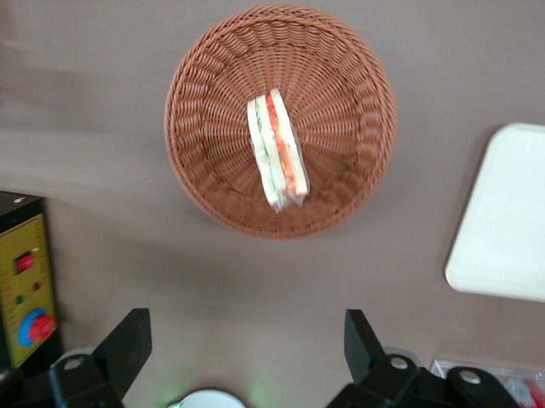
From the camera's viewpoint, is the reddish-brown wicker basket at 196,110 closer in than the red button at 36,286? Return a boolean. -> True
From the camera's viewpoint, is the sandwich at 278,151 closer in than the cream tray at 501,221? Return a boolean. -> True
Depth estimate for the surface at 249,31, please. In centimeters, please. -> Roughly 39.5 centimeters from the viewpoint.
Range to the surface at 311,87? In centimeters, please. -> Approximately 43.8 centimeters.
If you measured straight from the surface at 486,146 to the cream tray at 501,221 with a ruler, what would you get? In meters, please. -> Around 0.122 meters.
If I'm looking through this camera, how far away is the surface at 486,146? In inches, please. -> It's about 18.2 inches away.
